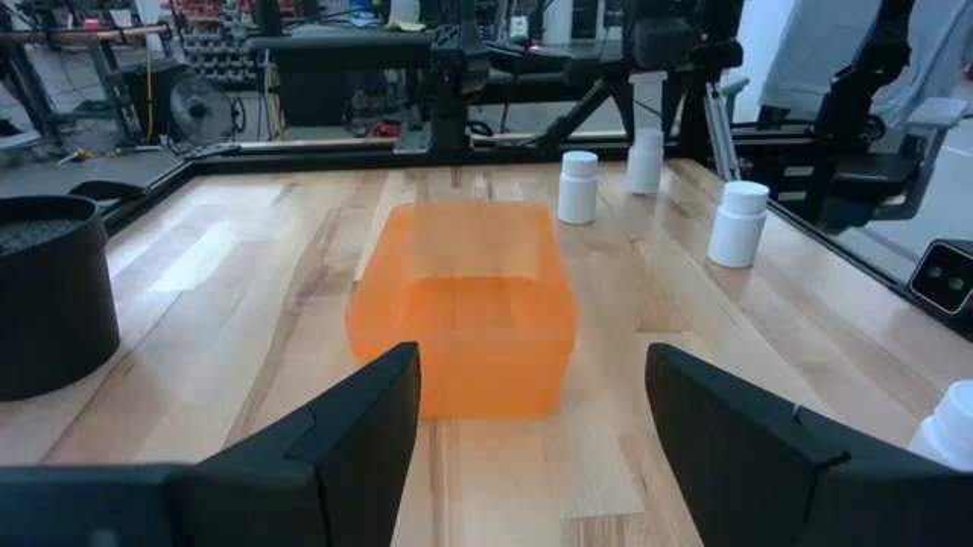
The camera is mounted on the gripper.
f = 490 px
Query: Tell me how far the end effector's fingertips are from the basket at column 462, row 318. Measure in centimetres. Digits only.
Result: 27.8
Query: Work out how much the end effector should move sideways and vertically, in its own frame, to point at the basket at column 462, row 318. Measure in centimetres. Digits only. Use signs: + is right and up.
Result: -3.3, -10.5
